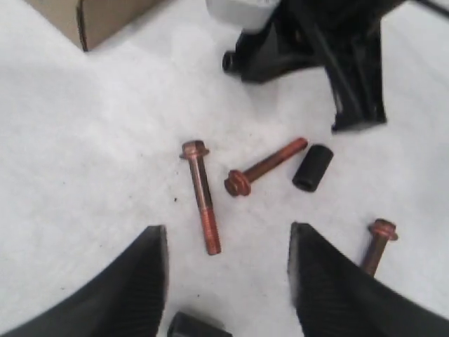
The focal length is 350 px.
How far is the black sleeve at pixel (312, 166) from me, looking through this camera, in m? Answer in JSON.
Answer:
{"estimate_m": 0.228}
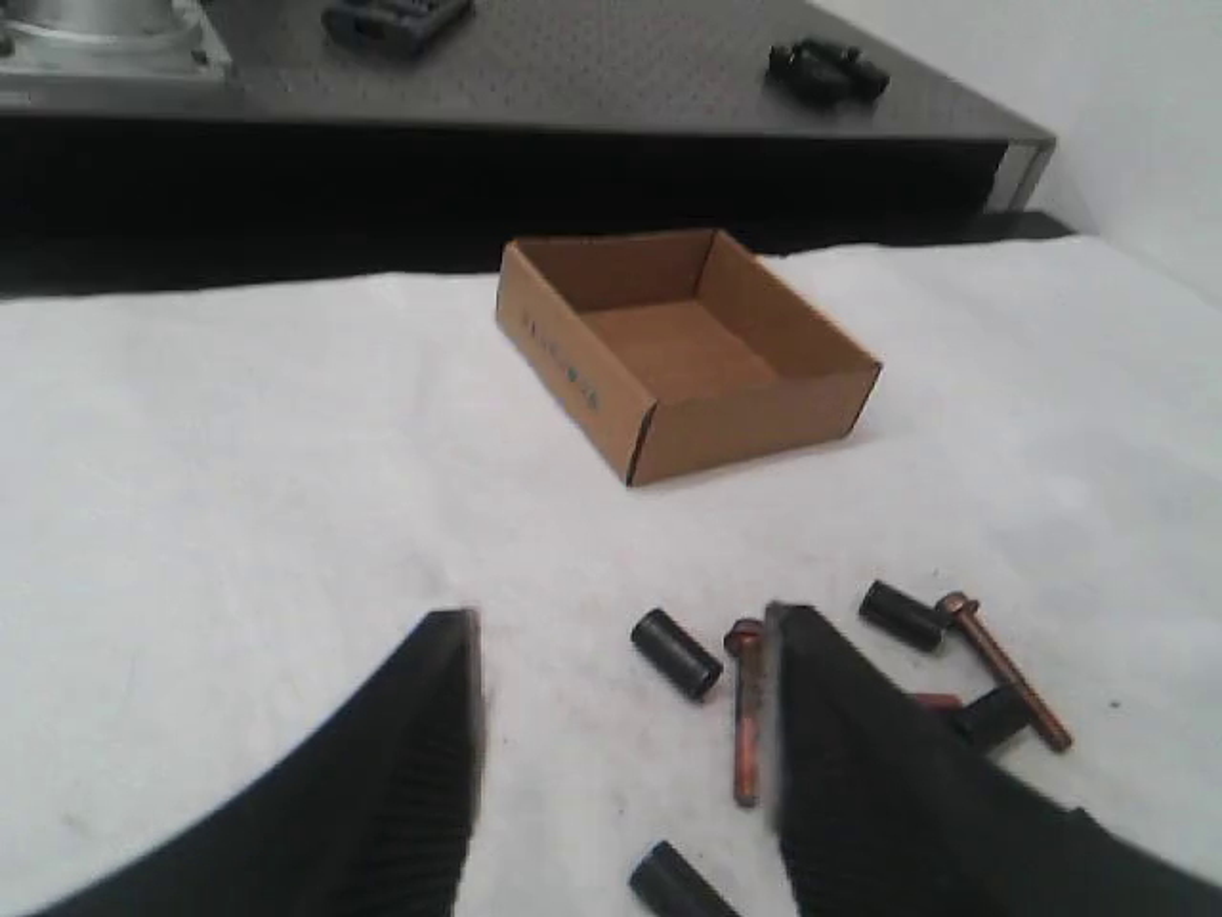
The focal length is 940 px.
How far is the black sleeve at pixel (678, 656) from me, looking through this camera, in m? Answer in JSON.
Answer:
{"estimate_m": 0.354}
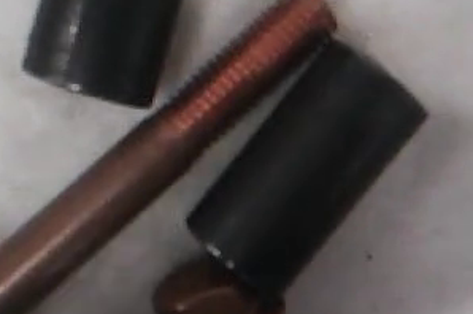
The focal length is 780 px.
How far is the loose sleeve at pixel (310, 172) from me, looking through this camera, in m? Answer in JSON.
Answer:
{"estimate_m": 0.107}
